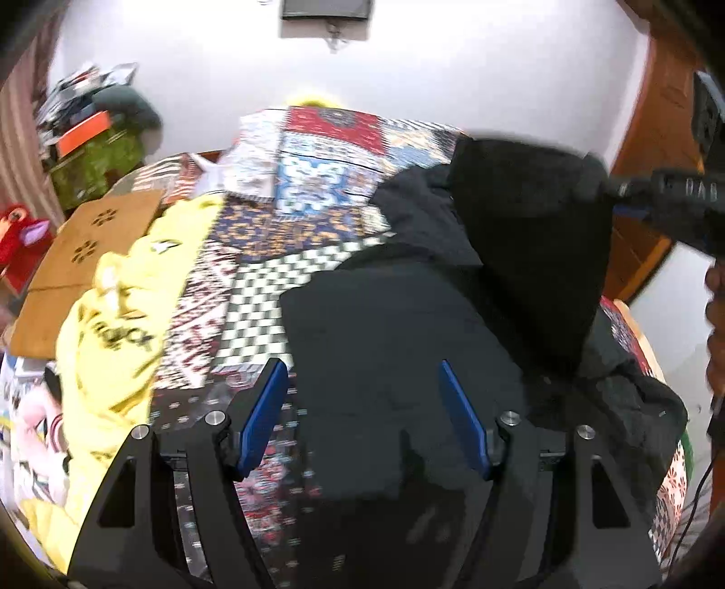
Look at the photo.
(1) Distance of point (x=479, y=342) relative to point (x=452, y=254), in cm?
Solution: 12.2 centimetres
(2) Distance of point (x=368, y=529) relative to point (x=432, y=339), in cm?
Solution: 17.8 centimetres
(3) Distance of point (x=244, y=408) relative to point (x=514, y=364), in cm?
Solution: 25.4 centimetres
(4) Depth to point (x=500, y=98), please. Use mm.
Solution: 1105 millimetres
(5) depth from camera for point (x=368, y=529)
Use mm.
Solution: 143 millimetres
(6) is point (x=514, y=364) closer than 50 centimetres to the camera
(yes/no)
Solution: yes
